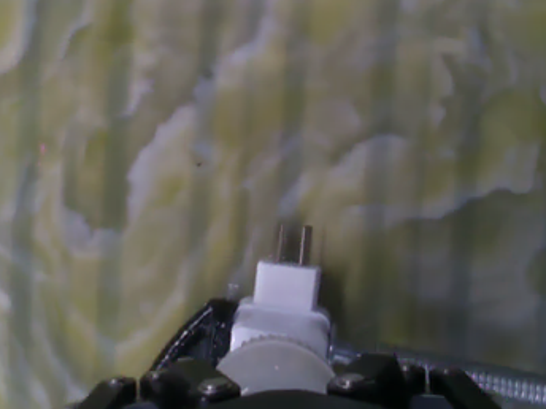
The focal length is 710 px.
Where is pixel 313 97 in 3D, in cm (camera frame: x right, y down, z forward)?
(1.8, -4.8, 32.1)

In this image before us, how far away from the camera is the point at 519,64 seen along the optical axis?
31.5 cm

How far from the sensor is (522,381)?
0.324 metres

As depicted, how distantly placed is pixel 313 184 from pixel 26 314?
145 mm

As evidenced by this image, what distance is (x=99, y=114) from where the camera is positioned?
0.328 m

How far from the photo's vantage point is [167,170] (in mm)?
329

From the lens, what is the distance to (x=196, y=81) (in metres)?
0.324

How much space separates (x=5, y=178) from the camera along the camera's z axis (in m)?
0.333

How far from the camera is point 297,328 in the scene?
294mm

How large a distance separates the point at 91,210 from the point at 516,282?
196 mm

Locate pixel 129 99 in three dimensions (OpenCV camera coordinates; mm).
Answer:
(-65, -48, 326)

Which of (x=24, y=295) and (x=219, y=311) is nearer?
(x=219, y=311)

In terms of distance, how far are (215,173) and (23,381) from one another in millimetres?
131

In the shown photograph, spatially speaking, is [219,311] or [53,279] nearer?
[219,311]

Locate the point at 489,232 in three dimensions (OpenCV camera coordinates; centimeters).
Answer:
(9.8, 1.3, 32.2)

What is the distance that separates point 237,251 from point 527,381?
5.63 inches

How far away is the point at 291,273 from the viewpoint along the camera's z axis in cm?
31.3

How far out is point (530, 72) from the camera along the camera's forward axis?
315mm

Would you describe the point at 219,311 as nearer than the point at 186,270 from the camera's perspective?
Yes

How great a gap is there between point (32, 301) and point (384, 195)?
6.65 inches
